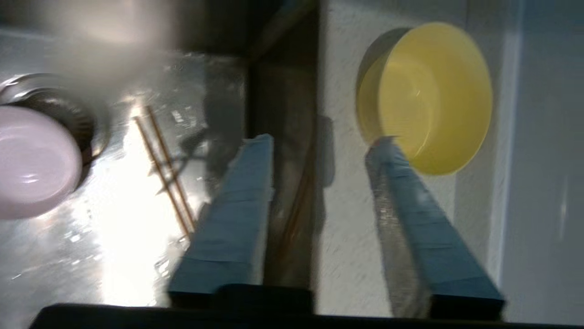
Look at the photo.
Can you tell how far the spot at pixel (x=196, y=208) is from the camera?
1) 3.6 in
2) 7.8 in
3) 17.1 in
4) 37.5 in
3
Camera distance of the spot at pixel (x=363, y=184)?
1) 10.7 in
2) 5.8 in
1
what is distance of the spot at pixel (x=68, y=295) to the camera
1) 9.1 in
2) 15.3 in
2
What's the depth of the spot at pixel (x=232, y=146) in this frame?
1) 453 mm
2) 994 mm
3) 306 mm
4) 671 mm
1
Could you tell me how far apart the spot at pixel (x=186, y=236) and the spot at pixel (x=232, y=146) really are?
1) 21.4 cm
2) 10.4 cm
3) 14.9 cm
3
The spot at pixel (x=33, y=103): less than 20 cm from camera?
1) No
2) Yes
1
